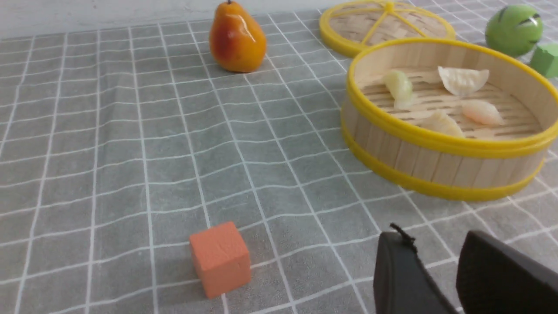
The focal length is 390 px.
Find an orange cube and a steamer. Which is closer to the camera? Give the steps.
Orange cube: at (219, 258), depth ≈ 27.6 cm
Steamer: at (444, 161), depth ≈ 35.4 cm
Depths: 27.6 < 35.4
Closer: orange cube
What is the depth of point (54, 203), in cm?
35.9
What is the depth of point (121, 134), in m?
0.44
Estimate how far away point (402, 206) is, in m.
0.37
